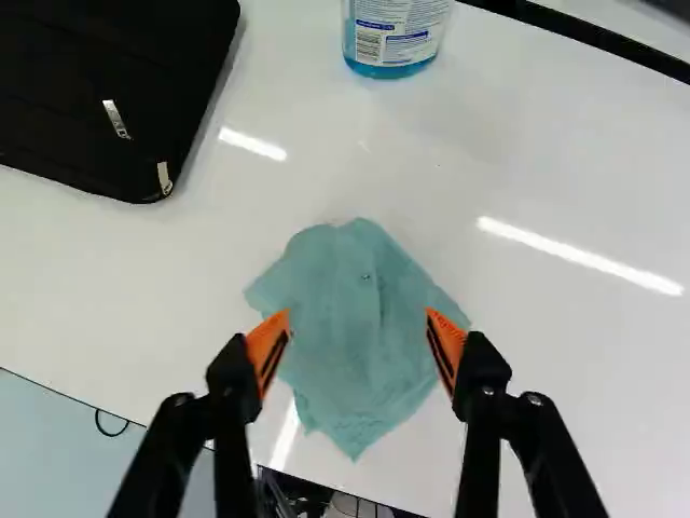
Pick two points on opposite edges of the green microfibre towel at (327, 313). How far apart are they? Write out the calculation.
Physical size ~ 21.4 cm
Edge pixels: (277, 262), (419, 405)
Apparent size = sqrt((419 - 277)**2 + (405 - 262)**2) = 202 px
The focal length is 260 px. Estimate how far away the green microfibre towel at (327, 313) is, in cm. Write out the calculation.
Distance from the camera = focal length * physical size / apparent size = 260 * 21.4 / 202 = 27.5 cm
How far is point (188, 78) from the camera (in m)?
0.271
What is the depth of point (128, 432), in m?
1.039
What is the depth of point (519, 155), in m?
0.305
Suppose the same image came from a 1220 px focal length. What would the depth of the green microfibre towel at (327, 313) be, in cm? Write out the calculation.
Distance from the camera = focal length * physical size / apparent size = 1220 * 21.4 / 202 = 129.2 cm
